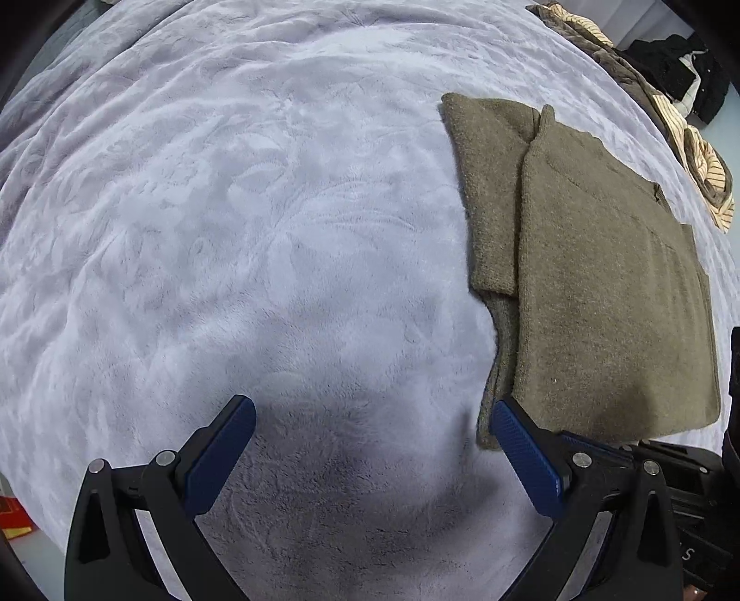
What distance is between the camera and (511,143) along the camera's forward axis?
6.87 inches

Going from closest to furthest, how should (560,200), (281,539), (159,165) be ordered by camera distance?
(281,539) → (159,165) → (560,200)

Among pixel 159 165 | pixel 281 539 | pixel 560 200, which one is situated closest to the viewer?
pixel 281 539

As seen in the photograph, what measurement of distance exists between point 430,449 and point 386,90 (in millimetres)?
244

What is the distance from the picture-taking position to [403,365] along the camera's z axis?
0.431ft

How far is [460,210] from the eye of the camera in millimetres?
156

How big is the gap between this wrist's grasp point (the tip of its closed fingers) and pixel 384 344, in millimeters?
22

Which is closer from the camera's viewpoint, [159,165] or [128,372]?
[128,372]

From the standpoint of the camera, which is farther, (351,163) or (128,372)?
(351,163)

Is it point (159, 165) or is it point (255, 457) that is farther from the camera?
point (159, 165)

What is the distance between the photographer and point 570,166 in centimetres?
18.5

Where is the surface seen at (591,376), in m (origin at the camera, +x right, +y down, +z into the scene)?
(0.139, 0.039, 0.140)

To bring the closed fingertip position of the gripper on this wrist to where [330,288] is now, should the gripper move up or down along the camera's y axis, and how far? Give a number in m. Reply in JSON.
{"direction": "up", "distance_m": 0.048}

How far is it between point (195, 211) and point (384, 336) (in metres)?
0.129

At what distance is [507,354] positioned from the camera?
139mm

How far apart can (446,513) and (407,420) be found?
56mm

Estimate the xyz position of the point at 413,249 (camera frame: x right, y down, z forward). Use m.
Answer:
(0.021, -0.034, 0.146)

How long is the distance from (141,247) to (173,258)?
0.029m

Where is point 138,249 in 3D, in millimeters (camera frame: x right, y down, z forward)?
(-138, -39, 124)

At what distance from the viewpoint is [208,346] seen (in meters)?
0.121

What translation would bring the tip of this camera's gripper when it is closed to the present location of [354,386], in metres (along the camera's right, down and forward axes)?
(-0.008, -0.003, -0.005)

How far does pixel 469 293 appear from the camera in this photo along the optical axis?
5.70 inches

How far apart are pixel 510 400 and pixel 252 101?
0.834 ft

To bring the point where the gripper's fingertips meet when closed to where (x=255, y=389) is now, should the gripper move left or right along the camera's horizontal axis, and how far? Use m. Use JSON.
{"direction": "left", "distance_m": 0.053}

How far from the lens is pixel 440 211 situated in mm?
154

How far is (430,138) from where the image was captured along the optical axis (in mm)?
167

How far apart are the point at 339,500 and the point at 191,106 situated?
29.0cm
